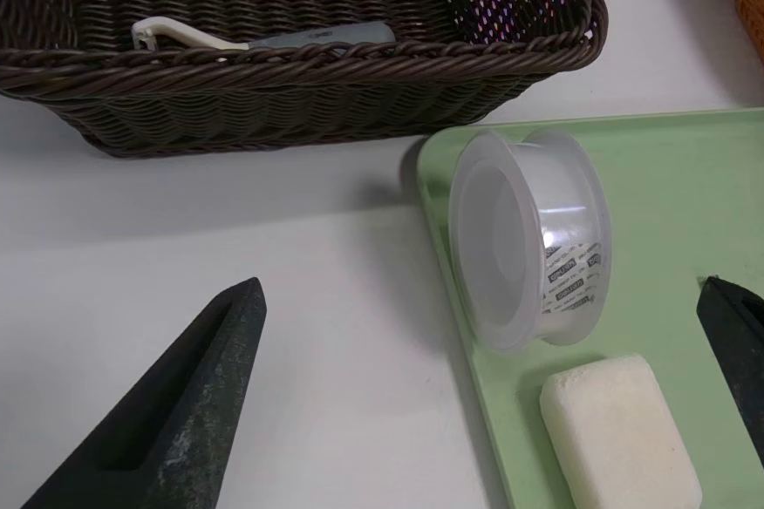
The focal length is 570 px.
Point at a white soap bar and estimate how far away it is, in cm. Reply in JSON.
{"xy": [628, 469], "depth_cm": 27.3}
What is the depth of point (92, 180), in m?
0.301
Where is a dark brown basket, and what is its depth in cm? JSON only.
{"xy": [515, 50], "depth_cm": 26.9}
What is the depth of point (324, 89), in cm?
26.0
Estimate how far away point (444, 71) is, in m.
0.257
